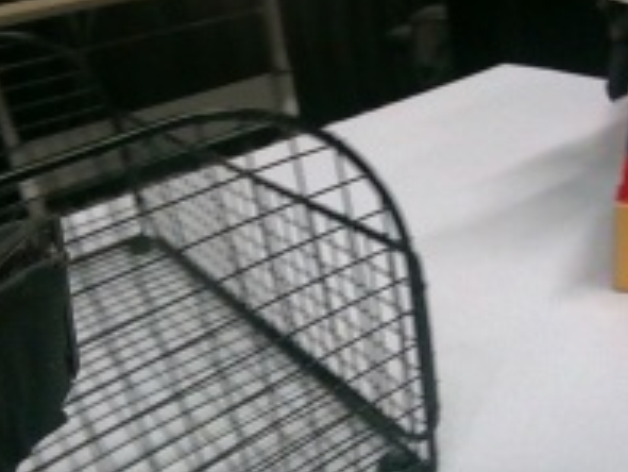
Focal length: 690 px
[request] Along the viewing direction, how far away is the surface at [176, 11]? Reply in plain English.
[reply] The camera is 1722 millimeters from the surface at [176, 11].
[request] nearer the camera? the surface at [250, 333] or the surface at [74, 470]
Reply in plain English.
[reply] The surface at [74, 470] is closer.
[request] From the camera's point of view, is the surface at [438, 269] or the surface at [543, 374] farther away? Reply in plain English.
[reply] The surface at [438, 269] is further away.
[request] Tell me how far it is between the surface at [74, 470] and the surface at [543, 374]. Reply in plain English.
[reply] Somewhere around 213 millimeters.
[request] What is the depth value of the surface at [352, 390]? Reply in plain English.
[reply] I'd say 320 millimeters.
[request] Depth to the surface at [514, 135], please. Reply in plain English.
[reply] That's 599 millimeters.
